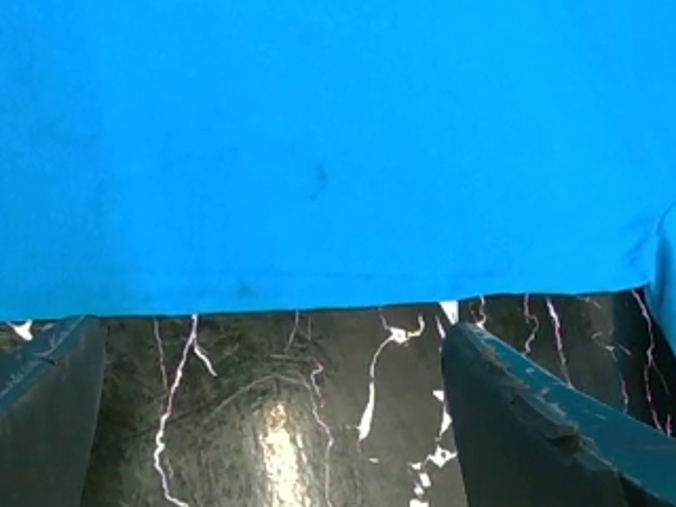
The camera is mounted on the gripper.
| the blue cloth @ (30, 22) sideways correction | left: 7.2 centimetres |
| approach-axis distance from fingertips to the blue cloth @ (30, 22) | 12.1 centimetres |
